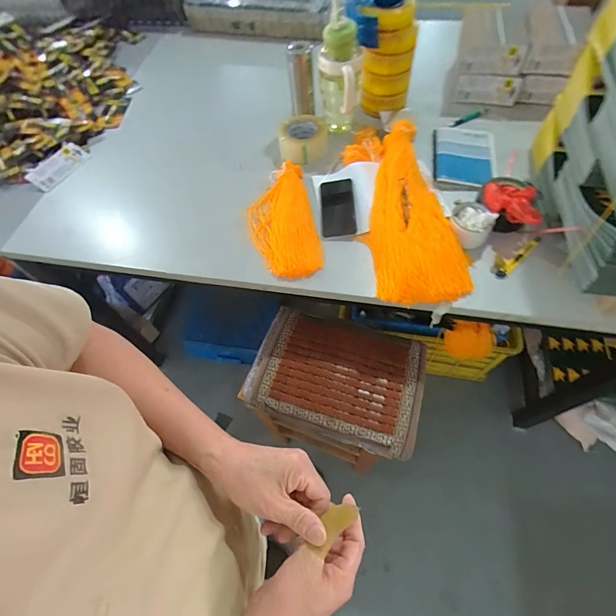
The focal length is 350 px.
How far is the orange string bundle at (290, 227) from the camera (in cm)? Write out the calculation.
Edge pixels: (281, 164), (311, 275)
Actual size parallel to the image plane ≈ 25.8 cm
Size in the image = √((311 - 281)² + (275 - 164)²) = 115 px
Depth = focal length · actual size / size in the image = 350 · 25.8 / 115 = 78.5 cm
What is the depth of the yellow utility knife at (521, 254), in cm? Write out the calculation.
Edge pixels: (497, 277), (538, 236)
Actual size parallel to the image plane ≈ 11.7 cm
Size in the image = √((538 - 497)² + (277 - 236)²) = 58 px
Depth = focal length · actual size / size in the image = 350 · 11.7 / 58 = 70.6 cm
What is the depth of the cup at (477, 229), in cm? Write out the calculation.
Edge pixels: (450, 217), (497, 217)
Actual size parallel to the image plane ≈ 9.7 cm
Size in the image = 497 - 450 = 47 px
Depth = focal length · actual size / size in the image = 350 · 9.7 / 47 = 72.2 cm
